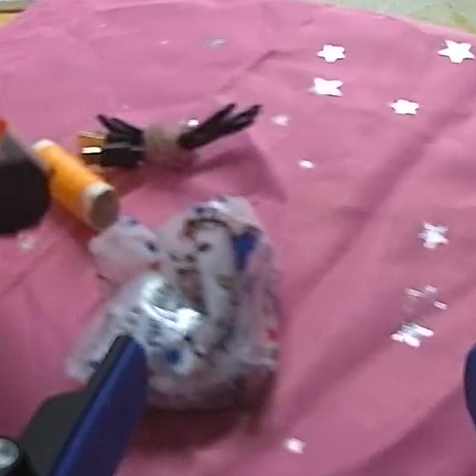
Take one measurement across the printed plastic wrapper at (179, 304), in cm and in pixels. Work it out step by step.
Actual size ≈ 4.8 cm
Edges: (105, 306), (275, 302)
Size in pixels = √((275 - 105)² + (306 - 302)²) = 170 px
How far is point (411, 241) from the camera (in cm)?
17.6
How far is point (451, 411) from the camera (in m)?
0.14
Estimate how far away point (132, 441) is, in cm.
13.6
